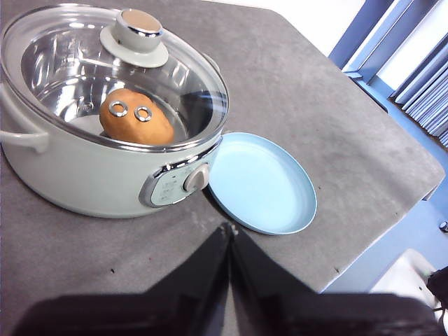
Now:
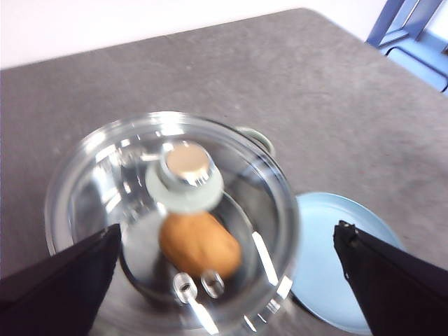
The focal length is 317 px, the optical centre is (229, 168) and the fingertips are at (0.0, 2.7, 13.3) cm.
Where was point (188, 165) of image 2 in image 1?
[141, 24]
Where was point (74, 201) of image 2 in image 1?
[31, 51]
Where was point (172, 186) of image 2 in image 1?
[123, 39]
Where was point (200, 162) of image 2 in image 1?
[151, 25]
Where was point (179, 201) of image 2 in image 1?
[127, 54]
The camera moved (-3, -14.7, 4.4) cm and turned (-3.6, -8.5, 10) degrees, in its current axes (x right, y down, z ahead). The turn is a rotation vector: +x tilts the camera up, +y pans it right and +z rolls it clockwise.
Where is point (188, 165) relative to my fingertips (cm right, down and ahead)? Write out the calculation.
Match in image 1: (141, 24)
Lens distortion: small
Without the rotation = (141, 24) rotated by (3.6, 8.5, -10) degrees = (163, 18)
Disparity in y = 18 - 165 = -147 px
Pixels from centre = 18 - 168 = -150 px
Depth = (focal length * move down - pixels from centre * move ahead) / disparity = (317 * (-14.7) - (-150) * 4.4) / (-147) = (-4659.9 - (-660)) / (-147) = -3999.9 / (-147) = 27.2 cm
Right of the camera = (x - centre x) * depth / focal length = (188 - 229) * 27.2 / 317 = -3.5 cm
Down from the camera = (y - centre y) * depth / focal length = (165 - 168) * 27.2 / 317 = -0.3 cm
Offset = (right, down, depth) - fingertips = (-3.5, -0.3, 27.2) - (0.0, 2.7, 13.3) = (-3.5, -3.0, 13.9) cm
Would closing now pinch that exact spot? no
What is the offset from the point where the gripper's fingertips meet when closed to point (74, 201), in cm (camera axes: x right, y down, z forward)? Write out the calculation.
Match in image 1: (31, 51)
Lens distortion: small
Without the rotation = (31, 51) rotated by (3.6, 8.5, -10) degrees = (70, 69)
Disparity in y = 69 - 201 = -132 px
Pixels from centre = 69 - 168 = -99 px
Depth = (focal length * move down - pixels from centre * move ahead) / disparity = (317 * (-14.7) - (-99) * 4.4) / (-132) = (-4659.9 - (-435.6)) / (-132) = -4224.3 / (-132) = 32.0 cm
Right of the camera ≈ -15.5 cm
Down from the camera ≈ 3.4 cm
Offset = (right, down, depth) - fingertips = (-15.5, 3.4, 32.0) - (0.0, 2.7, 13.3) = (-15.5, 0.7, 18.7) cm
Would closing now pinch that exact spot? no
